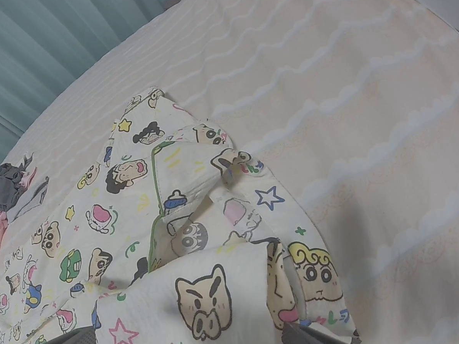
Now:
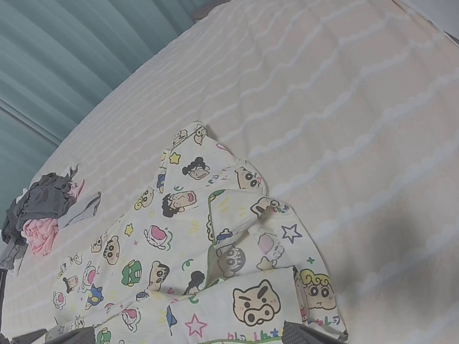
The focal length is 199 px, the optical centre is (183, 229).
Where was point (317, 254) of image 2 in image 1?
[308, 222]
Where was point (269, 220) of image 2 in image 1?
[238, 185]
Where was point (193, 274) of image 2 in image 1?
[140, 261]
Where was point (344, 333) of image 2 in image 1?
[354, 333]
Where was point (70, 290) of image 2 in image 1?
[13, 291]
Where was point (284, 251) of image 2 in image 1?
[262, 220]
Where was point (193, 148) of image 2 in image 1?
[146, 112]
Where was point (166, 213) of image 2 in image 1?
[110, 189]
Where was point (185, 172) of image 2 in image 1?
[136, 140]
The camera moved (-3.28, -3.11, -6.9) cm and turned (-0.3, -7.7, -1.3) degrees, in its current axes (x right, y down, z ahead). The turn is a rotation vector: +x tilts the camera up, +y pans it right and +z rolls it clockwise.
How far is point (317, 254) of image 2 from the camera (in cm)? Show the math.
Match in image 1: (308, 222)
Lens distortion: too large to triangulate
Depth ~ 19.4 cm
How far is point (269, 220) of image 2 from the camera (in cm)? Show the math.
Match in image 1: (238, 185)
Lens distortion: small
Corrected for the turn = (238, 185) rotated by (0.3, 7.7, 1.3) degrees = (269, 183)
Parallax in y = 183 - 220 = -37 px
Pixels from centre = 183 - 229 = -46 px
Depth = (focal length * move down - pixels from centre * move ahead) / parallax = (199 * (-3.11) - (-46) * (-6.9)) / (-37) = (-618.89 - 317.4) / (-37) = -936.29 / (-37) = 25.3 cm
